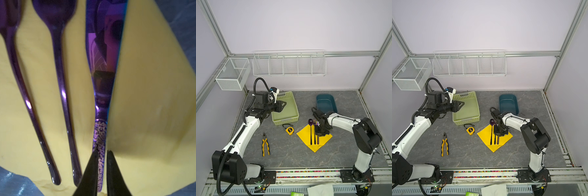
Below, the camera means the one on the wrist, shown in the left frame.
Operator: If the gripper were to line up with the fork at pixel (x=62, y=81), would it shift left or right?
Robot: Left
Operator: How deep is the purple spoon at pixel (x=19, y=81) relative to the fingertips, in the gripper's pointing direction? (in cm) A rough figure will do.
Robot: Around 1 centimetre
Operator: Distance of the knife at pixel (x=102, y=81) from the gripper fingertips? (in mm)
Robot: Around 64 millimetres
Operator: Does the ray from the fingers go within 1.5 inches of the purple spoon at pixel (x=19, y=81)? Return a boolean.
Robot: False
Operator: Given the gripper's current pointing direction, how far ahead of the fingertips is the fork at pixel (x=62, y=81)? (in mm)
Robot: Around 6 millimetres
